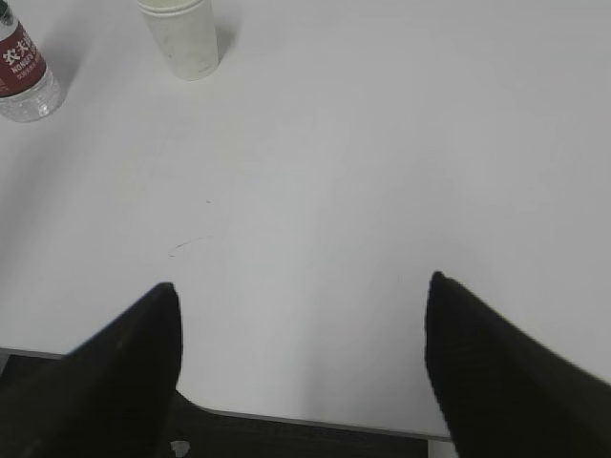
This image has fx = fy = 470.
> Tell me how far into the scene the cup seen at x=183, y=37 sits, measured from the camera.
About 45.4 centimeters.
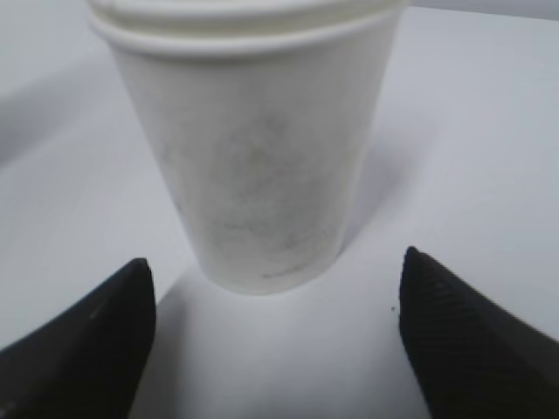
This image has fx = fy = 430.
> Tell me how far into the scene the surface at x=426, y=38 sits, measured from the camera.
About 27.6 centimeters.
